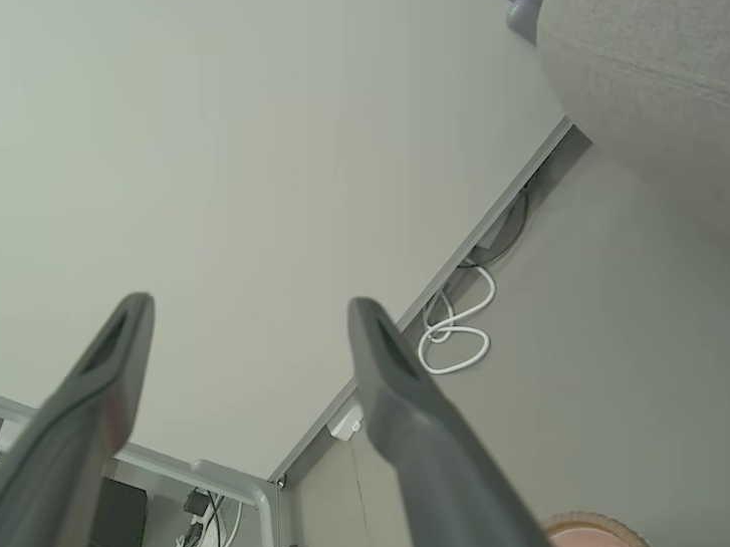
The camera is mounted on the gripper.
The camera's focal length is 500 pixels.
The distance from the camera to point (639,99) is 12.8 inches.
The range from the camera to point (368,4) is 25.1 inches.
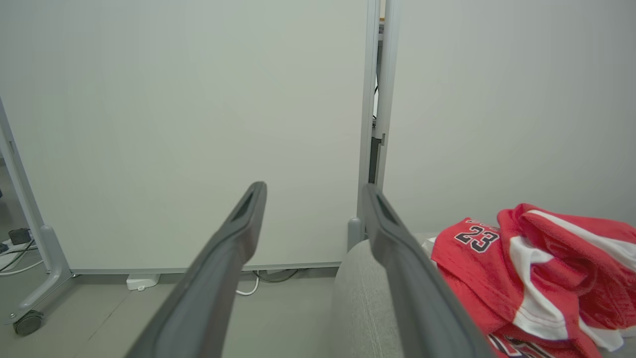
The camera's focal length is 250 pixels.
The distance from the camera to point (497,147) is 27.2 inches.
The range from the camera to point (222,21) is 22.2 inches.
